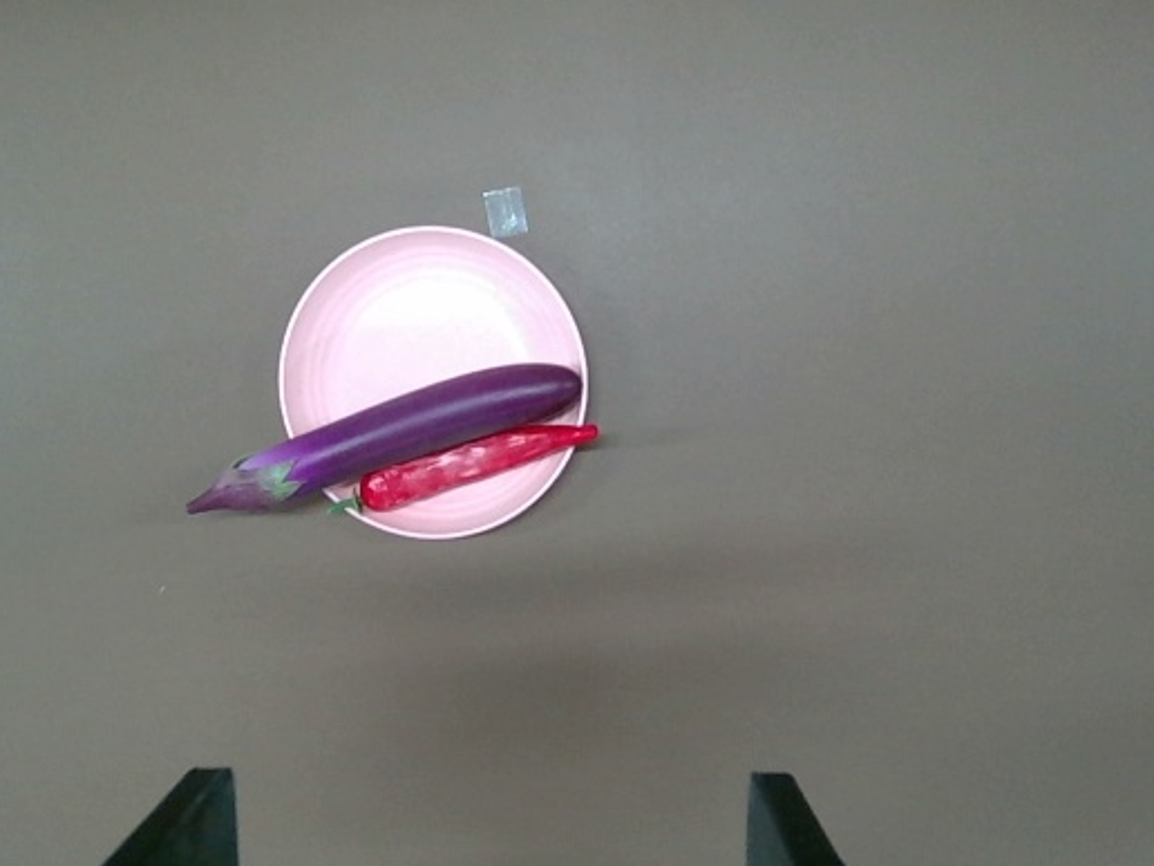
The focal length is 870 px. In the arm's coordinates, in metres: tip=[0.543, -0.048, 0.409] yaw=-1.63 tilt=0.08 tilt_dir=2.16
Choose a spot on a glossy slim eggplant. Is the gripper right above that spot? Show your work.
Glossy slim eggplant: pixel (410, 430)
Going straight down, the gripper lands at: (575, 469)
Gap right in the image ~ -0.100 m
Gap up in the image ~ 0.031 m
Image right, in the arm's axes = (cos(yaw), sin(yaw)) = (cos(-1.63), sin(-1.63)) = (-0.059, -0.998)
Image up, in the arm's axes = (-sin(yaw), cos(yaw)) = (0.998, -0.059)
Move = gap right * image right + gap up * image up = -0.100 * (-0.059, -0.998) + 0.031 * (0.998, -0.059) = (0.037, 0.098) m
Target = tip + move = (0.543, -0.048) + (0.037, 0.098) = (0.580, 0.050) m
Length of the move = sqrt(0.037**2 + 0.098**2) = 0.105 m
Lined up (within 0.02 m)? 0.105 >= 0.02, so no
